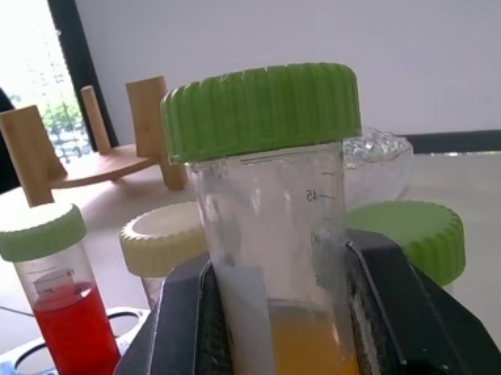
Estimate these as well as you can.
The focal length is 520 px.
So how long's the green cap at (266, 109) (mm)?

30 millimetres.

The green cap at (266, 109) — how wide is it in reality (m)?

0.011 metres.

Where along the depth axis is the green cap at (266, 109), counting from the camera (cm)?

7.4 centimetres.

